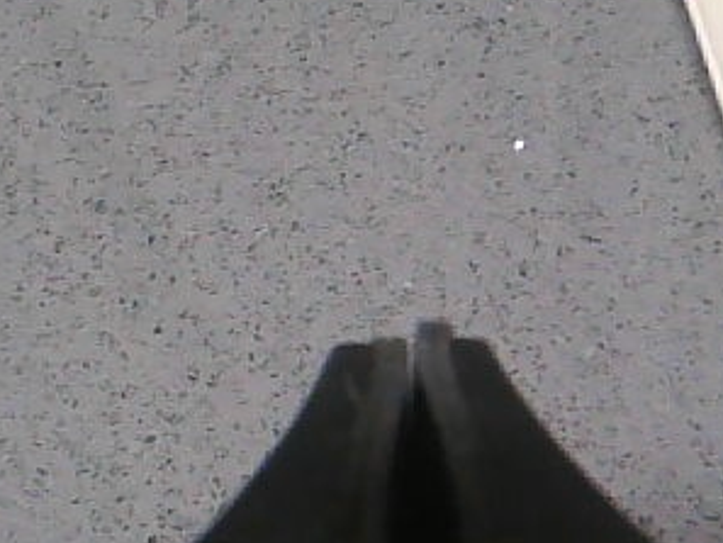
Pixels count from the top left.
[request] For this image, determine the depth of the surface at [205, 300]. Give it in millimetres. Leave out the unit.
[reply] 386
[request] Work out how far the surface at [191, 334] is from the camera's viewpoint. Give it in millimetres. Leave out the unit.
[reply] 381
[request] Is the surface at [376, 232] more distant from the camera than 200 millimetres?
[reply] Yes.
